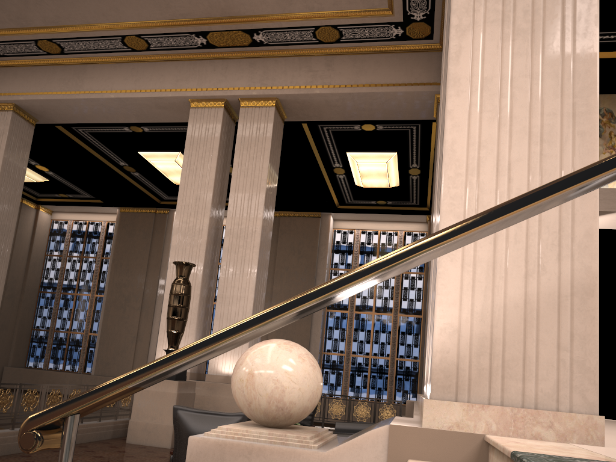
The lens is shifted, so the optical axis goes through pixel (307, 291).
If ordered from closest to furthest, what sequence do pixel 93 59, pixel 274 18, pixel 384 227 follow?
1. pixel 274 18
2. pixel 93 59
3. pixel 384 227

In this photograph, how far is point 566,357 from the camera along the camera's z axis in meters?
2.30

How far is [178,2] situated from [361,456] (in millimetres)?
9163

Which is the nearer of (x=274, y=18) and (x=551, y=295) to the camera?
(x=551, y=295)

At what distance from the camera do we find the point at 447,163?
101 inches

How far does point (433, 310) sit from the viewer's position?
2.65m

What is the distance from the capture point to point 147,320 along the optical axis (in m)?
17.1

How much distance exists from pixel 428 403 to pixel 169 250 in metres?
16.1

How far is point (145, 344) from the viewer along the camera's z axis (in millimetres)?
16986

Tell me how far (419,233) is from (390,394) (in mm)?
5047

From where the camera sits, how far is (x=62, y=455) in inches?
79.5

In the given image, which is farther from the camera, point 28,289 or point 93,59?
point 28,289

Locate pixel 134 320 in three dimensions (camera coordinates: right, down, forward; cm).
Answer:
(-562, 92, 1717)

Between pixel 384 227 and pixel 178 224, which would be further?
pixel 384 227

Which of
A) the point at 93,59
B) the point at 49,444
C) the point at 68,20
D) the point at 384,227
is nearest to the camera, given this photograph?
the point at 49,444

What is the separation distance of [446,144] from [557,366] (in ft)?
3.80

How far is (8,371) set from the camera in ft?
57.2

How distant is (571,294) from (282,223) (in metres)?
14.7

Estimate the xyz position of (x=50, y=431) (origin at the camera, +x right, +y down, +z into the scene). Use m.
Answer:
(-1.01, 0.55, 2.08)

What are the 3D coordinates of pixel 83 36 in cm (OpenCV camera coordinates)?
(-431, -490, 1019)

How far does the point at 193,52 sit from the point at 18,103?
404 cm

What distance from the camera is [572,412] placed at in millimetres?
2264

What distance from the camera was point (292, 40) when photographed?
9.69m
